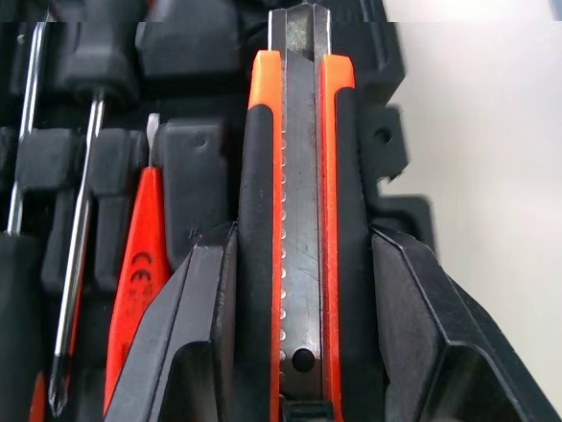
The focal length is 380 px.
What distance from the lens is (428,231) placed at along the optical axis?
101 millimetres

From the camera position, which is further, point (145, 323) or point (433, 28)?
point (433, 28)

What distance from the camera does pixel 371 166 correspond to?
10.3cm

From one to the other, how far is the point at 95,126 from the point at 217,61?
45 millimetres

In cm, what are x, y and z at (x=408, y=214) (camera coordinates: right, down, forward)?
(3.3, 0.1, 10.0)

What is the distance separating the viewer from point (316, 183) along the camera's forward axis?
0.314ft

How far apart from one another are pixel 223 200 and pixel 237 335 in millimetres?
44

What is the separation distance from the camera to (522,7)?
15.5cm

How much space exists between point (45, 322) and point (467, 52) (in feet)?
0.579

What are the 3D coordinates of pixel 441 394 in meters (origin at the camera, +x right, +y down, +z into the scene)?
(0.026, 0.030, 0.062)

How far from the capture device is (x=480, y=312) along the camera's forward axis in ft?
0.210

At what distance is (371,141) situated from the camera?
107 mm

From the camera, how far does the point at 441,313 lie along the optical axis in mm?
63

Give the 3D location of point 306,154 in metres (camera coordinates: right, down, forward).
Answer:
(0.006, -0.014, 0.098)

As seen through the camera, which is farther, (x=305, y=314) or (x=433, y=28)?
(x=433, y=28)

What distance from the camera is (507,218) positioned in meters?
0.129

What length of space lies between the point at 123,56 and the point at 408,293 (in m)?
0.117

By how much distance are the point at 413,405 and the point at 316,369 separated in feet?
0.076

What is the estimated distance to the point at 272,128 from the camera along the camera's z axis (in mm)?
97

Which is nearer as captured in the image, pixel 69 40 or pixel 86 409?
pixel 86 409

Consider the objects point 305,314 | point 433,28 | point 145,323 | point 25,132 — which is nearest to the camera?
point 145,323

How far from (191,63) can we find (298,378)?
10.3 centimetres

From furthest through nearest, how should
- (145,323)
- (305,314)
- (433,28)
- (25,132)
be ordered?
(433,28) → (25,132) → (305,314) → (145,323)
